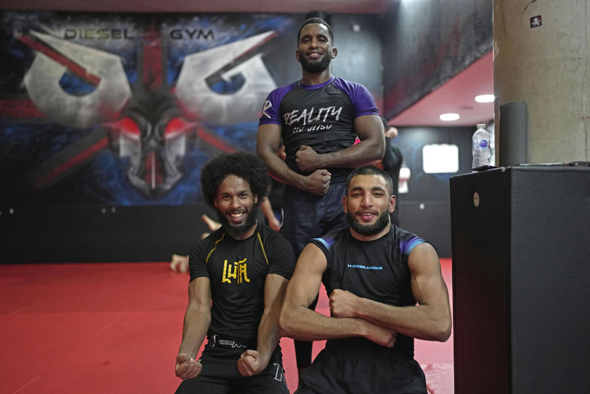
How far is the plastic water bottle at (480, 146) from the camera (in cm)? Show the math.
Endpoints: (481, 123), (481, 167)
Physical size ≈ 20.5 cm
Size in the image = 167 - 123 = 44 px
Focal length ≈ 480 px
Depth = focal length * physical size / size in the image = 480 * 20.5 / 44 = 223.6 cm
